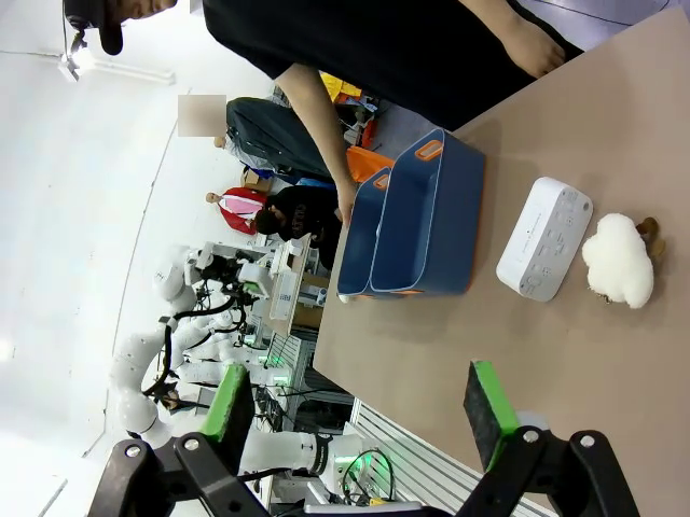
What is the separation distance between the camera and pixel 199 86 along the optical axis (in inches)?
198.64

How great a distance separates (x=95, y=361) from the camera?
432.3cm

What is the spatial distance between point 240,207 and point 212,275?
13.347 ft

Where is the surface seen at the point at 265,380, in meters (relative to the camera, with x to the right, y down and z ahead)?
(-0.466, 0.666, 2.166)

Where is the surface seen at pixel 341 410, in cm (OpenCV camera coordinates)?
(-3.6, 105.3, 270.1)

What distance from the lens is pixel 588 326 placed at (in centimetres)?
36.8

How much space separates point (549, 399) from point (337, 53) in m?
0.694

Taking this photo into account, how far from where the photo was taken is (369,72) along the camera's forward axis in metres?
0.729

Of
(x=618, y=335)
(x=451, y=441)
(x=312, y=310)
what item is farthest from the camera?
(x=312, y=310)

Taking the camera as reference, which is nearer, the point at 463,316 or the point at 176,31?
the point at 463,316

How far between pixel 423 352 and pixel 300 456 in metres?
0.576

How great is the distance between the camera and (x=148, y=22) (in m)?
3.689

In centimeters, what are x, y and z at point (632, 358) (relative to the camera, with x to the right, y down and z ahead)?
(28.1, 9.0, 30.2)

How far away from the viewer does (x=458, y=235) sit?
0.584 m

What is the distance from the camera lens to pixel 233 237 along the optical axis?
535.8 cm

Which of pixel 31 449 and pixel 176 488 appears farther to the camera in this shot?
pixel 31 449

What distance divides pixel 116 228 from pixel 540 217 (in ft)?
17.468

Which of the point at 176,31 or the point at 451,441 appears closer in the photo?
the point at 451,441

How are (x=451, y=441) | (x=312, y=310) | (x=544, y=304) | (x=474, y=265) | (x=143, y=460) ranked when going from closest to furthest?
(x=143, y=460)
(x=544, y=304)
(x=451, y=441)
(x=474, y=265)
(x=312, y=310)

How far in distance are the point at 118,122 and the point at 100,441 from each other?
433.3cm

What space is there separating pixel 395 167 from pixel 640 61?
0.509 meters

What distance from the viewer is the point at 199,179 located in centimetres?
516.7

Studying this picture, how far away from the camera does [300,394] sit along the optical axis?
208.2 cm
